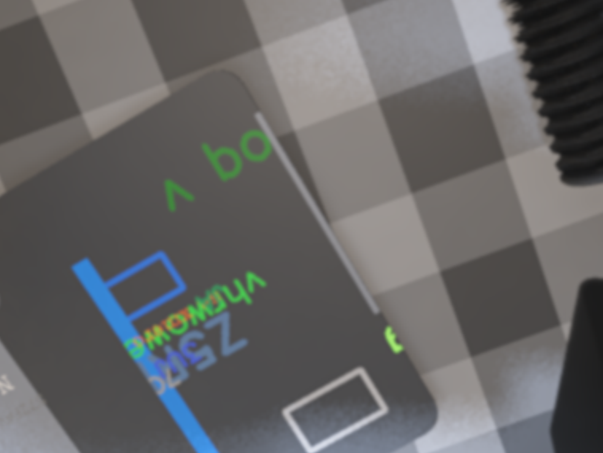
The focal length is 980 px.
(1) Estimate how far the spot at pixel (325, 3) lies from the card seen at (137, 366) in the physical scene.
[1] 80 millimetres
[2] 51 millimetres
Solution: [2] 51 millimetres
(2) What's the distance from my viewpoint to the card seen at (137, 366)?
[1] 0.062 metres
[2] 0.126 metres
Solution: [2] 0.126 metres
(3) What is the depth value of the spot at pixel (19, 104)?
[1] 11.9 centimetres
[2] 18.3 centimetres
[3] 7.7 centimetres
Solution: [1] 11.9 centimetres
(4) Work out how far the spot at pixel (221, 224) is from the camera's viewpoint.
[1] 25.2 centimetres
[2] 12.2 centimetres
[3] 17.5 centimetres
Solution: [2] 12.2 centimetres
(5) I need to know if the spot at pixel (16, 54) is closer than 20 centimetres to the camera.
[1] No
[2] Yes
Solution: [2] Yes
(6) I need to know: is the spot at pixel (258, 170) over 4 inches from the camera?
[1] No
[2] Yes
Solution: [2] Yes
